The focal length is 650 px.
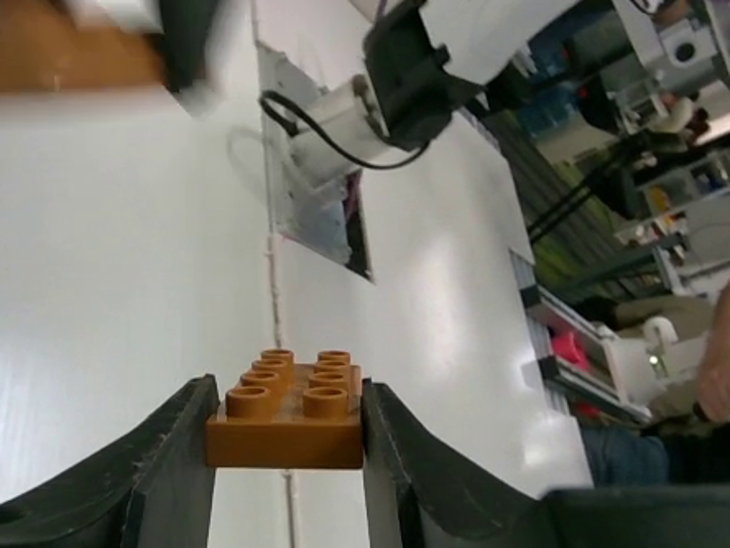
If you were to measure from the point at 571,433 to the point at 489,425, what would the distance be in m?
0.262

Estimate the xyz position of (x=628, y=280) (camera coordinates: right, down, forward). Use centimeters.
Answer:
(147.5, 4.3, 372.9)

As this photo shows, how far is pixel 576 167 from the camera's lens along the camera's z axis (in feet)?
15.748

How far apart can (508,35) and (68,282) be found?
1.031 ft

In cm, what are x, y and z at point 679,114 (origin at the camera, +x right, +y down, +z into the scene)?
(188.0, -94.9, 406.1)

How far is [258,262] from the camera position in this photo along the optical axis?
46.6 cm

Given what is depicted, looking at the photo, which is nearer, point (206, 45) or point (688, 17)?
point (206, 45)

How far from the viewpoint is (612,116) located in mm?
4378

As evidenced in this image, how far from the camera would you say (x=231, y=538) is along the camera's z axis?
0.347 m

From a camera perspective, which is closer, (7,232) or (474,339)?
(7,232)

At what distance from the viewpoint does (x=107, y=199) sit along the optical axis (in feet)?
1.216

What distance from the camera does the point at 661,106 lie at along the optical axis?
162.27 inches

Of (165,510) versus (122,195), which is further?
(122,195)

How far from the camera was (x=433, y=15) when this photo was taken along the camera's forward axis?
44.9 cm

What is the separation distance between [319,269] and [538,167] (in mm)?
4390

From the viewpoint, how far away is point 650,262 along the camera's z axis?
363.8cm

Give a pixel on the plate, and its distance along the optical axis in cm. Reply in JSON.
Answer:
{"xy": [286, 408], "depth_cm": 14.3}

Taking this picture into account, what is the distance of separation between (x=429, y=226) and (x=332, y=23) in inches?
9.88
